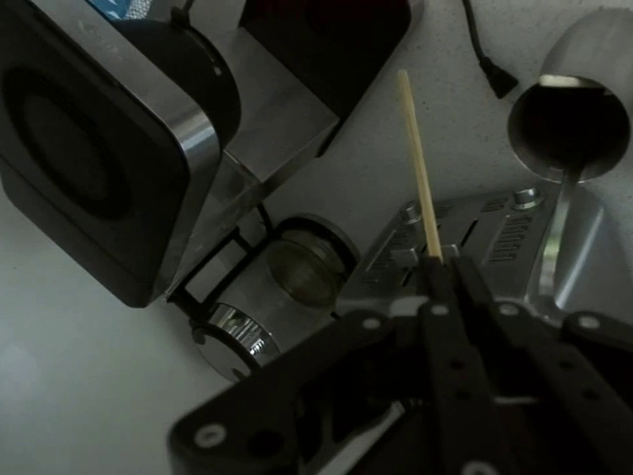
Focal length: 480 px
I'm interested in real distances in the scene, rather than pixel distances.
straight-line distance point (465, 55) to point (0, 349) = 63 cm.
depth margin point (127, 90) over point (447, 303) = 14 cm.
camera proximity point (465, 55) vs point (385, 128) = Point (465, 55).
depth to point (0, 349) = 61 cm.
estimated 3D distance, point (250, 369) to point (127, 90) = 47 cm.
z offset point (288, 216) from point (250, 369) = 15 cm.
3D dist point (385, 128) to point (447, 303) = 49 cm.
